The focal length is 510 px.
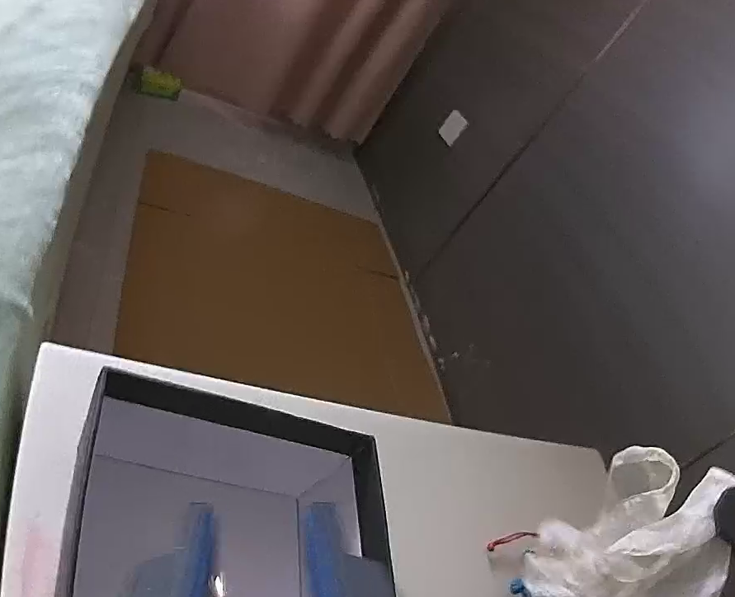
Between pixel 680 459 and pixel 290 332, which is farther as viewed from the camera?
pixel 290 332

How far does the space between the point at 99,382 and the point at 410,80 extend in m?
1.592

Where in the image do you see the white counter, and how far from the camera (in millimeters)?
[484, 474], 308 millimeters

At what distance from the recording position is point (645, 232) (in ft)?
2.600

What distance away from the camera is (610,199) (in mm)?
869

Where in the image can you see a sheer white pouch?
[641,573]

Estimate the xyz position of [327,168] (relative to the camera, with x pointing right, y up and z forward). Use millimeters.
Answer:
(-111, 408, 1560)

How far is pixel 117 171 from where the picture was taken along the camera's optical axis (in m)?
1.008

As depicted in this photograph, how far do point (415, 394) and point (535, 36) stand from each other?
925 mm

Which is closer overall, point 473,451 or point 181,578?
point 181,578

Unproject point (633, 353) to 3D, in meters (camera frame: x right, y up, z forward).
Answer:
(0.446, -0.070, 0.761)

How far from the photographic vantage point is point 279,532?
19.5cm

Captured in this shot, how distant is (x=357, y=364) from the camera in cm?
100.4

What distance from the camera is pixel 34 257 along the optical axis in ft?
0.751

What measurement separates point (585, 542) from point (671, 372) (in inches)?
23.49

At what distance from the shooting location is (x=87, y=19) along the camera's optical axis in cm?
49.8

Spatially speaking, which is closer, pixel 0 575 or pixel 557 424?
pixel 0 575

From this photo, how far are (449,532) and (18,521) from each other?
0.217 metres

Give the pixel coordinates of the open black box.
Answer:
[228, 540]

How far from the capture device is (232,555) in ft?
0.576
